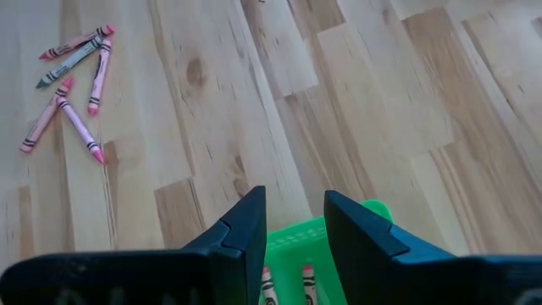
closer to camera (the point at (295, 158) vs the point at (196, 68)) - The point at (295, 158).
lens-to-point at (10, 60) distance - 12.6 inches.
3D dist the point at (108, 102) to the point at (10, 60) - 6.0 inches.
